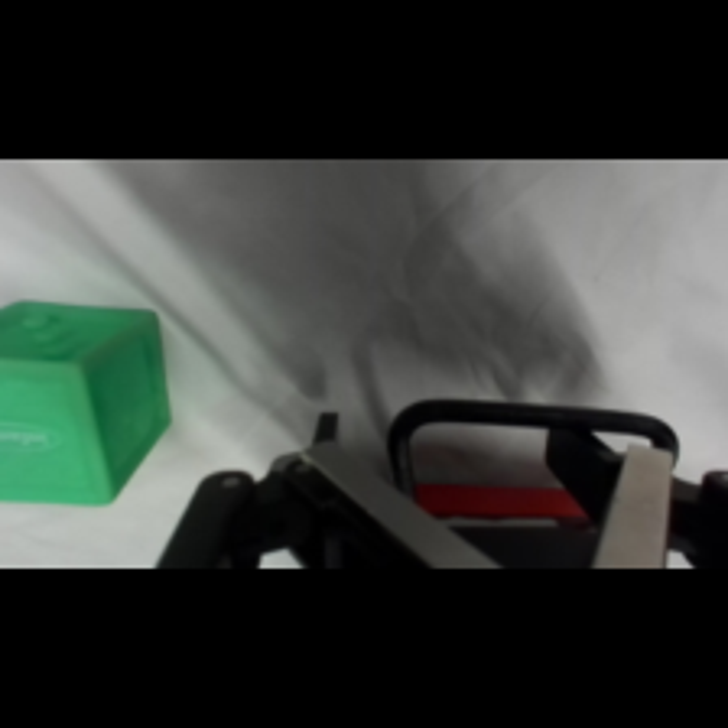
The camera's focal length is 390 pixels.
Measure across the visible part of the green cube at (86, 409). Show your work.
True size ≈ 7.2 cm
Edge pixels: (86, 307), (86, 505)
Size in the image = 505 - 307 = 198 px
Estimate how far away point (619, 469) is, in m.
0.109
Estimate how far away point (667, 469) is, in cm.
10.1
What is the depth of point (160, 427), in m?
0.168
